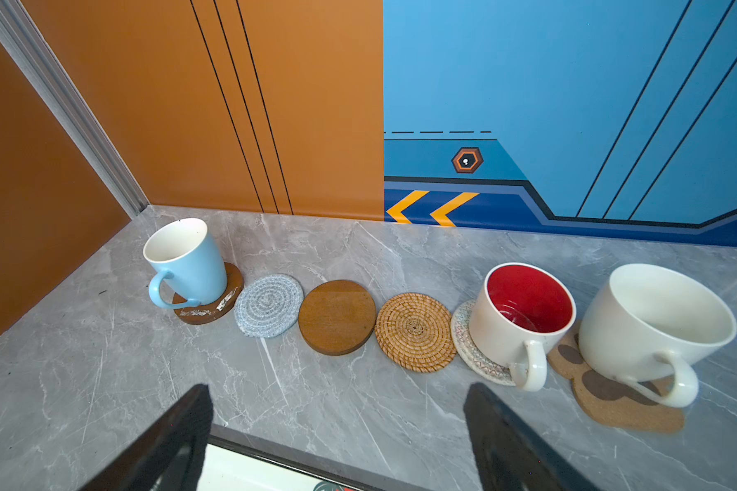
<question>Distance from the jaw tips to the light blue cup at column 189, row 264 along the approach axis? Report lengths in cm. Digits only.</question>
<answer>24.9</answer>
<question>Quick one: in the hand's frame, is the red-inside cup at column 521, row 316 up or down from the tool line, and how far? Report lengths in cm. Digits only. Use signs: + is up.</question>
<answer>-15.2</answer>
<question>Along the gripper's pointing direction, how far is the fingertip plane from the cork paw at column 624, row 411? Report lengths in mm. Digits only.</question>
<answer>112</answer>
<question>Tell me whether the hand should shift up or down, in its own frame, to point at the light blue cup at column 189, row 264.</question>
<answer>down</answer>
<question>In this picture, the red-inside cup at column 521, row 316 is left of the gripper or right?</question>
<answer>right</answer>
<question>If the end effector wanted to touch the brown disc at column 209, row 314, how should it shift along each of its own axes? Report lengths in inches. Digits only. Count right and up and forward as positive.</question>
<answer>(-7.6, -7.6, 10.3)</answer>
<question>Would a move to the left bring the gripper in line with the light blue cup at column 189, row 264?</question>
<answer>yes</answer>
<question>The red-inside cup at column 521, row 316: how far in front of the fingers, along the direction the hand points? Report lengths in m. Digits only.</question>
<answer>0.207</answer>
